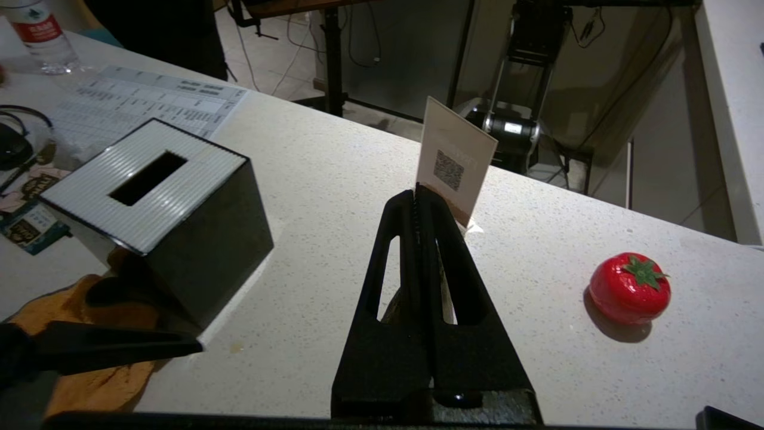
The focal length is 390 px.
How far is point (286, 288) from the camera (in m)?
0.467
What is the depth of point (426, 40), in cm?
148.3
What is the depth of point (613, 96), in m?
1.541
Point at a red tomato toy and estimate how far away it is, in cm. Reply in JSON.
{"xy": [630, 288], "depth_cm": 41.1}
